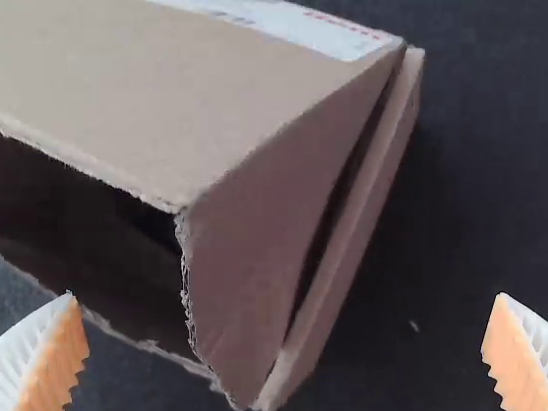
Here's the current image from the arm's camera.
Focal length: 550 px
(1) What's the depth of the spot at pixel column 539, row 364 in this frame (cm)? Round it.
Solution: 10
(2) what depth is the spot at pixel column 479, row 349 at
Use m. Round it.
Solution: 0.24
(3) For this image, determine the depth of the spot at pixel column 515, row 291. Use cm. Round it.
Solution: 23
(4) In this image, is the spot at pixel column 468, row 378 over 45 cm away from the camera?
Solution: no
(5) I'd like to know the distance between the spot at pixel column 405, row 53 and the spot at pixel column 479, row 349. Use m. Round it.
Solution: 0.15
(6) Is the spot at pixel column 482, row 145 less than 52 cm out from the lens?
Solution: yes
